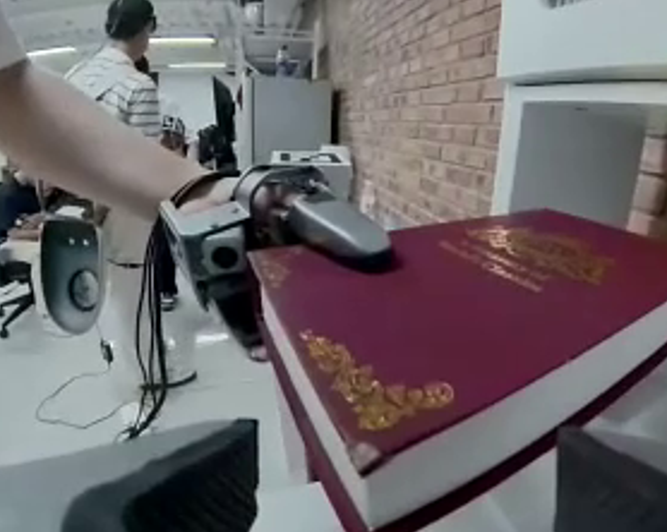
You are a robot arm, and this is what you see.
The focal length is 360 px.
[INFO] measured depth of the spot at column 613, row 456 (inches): 2.2
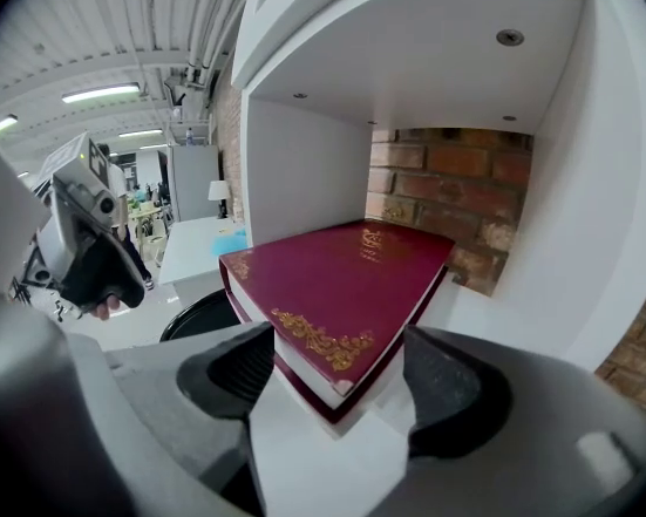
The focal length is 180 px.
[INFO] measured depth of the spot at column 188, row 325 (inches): 9.4
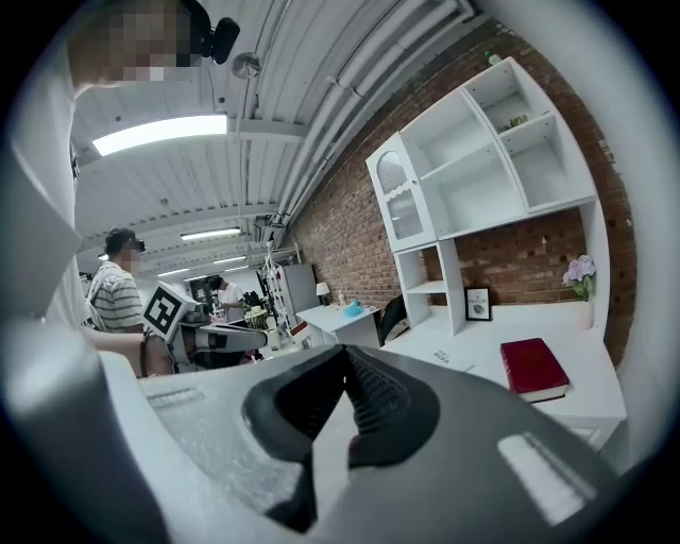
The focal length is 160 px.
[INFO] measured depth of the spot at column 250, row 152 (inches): 63.2
